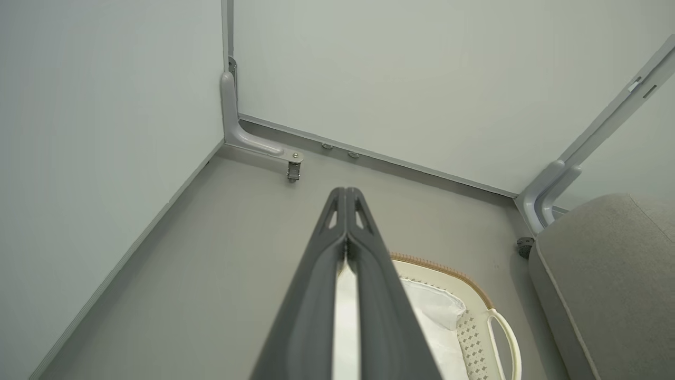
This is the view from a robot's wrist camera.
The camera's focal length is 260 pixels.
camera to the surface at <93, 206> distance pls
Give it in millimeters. 318 millimeters from the camera.
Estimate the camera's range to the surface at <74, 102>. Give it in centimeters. The camera is 25.7 centimeters from the surface at <74, 102>.
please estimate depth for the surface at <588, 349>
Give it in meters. The camera is 0.445 meters from the surface at <588, 349>.
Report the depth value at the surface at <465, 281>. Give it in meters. Roughly 0.459 meters.
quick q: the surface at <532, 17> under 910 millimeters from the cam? Yes
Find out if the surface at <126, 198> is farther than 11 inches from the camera Yes
